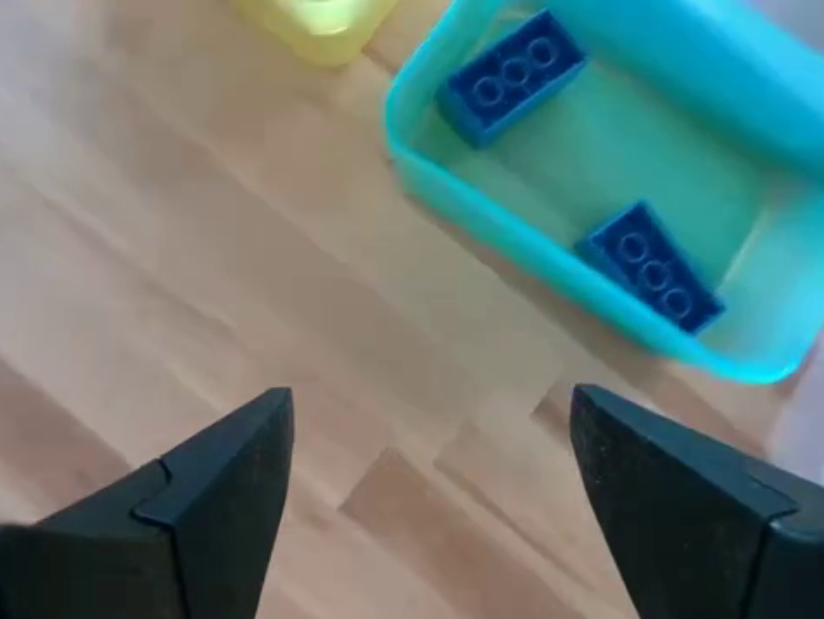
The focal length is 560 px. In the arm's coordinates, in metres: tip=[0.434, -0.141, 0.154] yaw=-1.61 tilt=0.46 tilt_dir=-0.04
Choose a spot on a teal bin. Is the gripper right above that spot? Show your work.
Teal bin: pixel (790, 102)
Spot straight below the gripper: (408, 386)
Gap right in the image: about 0.165 m
Gap up in the image: about 0.125 m
Image right, in the arm's axes = (cos(yaw), sin(yaw)) = (cos(-1.61), sin(-1.61)) = (-0.039, -0.999)
Image up, in the arm's axes = (-sin(yaw), cos(yaw)) = (0.999, -0.039)
Move = gap right * image right + gap up * image up = 0.165 * (-0.039, -0.999) + 0.125 * (0.999, -0.039) = (0.118, -0.170) m
Goal = tip + move = (0.434, -0.141) + (0.118, -0.170) = (0.552, -0.311) m
Length of the move = sqrt(0.118^2 + (-0.170)^2) = 0.207 m
Lined up (within 0.02 m)? 0.207 >= 0.02, so no
